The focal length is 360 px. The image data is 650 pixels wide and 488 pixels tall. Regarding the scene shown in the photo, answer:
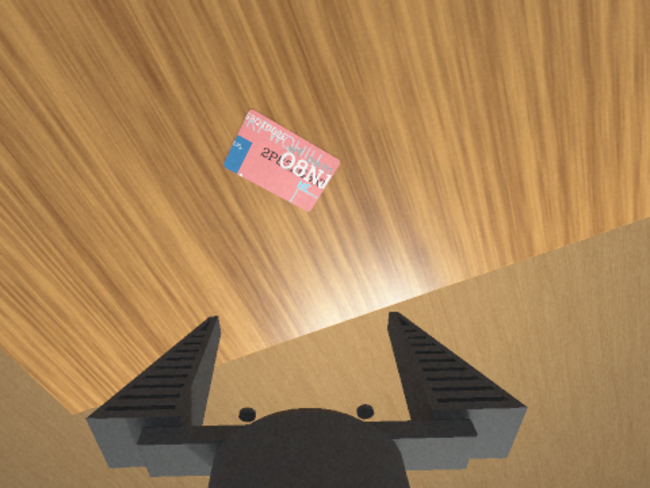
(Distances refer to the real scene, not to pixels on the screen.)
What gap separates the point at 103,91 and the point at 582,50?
0.366 meters

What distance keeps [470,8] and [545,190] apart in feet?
0.544

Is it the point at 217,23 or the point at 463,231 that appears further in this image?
the point at 463,231

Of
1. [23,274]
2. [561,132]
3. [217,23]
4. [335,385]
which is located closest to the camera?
[217,23]

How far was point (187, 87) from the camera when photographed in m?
0.275

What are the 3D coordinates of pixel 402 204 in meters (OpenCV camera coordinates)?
(0.068, -0.036, 0.333)

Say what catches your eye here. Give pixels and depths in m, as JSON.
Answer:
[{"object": "card", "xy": [280, 161], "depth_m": 0.307}]

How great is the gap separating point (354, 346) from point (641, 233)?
47.01 inches

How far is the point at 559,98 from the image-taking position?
0.988 ft

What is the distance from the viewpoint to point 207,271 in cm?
35.2

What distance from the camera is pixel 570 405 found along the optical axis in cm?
191.8

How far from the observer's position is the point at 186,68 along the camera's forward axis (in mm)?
269

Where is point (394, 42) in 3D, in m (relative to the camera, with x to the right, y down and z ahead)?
(0.050, -0.148, 0.273)

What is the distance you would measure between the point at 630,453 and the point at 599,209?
2570 millimetres

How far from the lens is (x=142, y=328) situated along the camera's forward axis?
1.243 ft

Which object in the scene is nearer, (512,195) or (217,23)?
(217,23)

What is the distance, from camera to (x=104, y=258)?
33.7 cm

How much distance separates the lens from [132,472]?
6.528 feet
